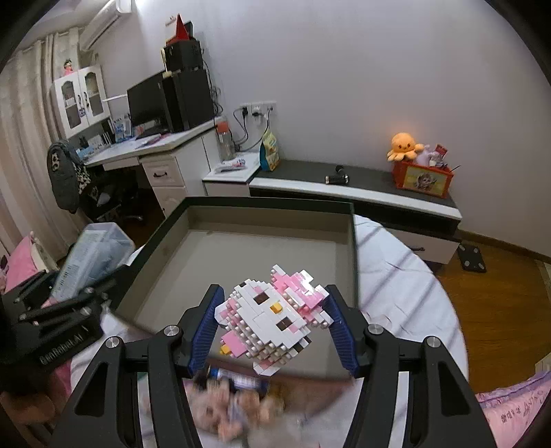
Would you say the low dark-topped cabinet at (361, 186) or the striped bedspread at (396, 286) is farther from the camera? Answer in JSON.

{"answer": "low dark-topped cabinet"}

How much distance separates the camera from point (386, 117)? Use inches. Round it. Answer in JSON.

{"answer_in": 37}

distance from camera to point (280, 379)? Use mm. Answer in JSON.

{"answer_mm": 154}

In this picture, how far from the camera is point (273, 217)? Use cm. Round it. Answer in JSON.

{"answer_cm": 33}

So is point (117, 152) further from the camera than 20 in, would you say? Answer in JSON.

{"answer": true}

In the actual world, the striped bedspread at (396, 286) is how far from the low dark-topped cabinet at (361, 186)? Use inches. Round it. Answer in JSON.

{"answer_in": 35}

